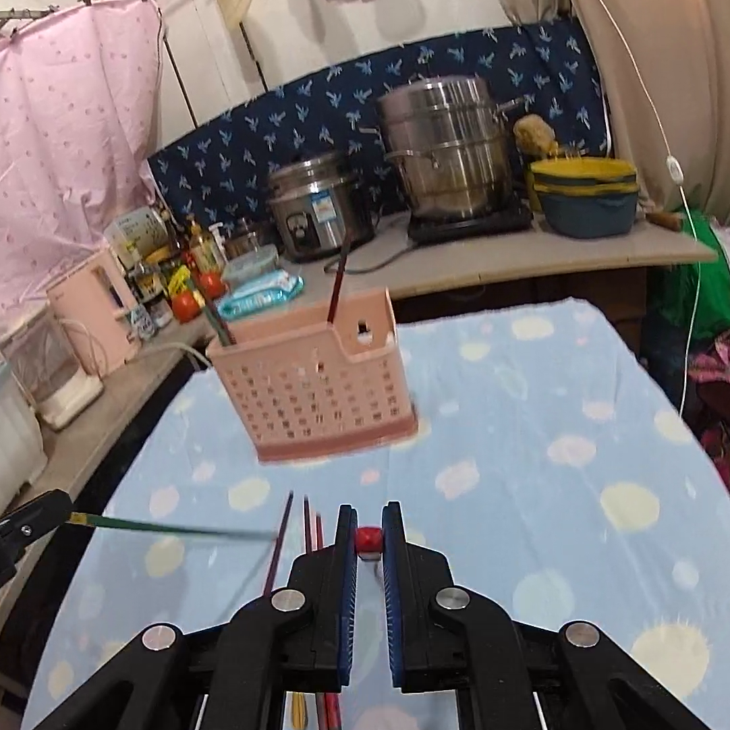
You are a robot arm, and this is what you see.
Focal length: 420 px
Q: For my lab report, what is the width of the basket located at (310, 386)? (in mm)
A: 181
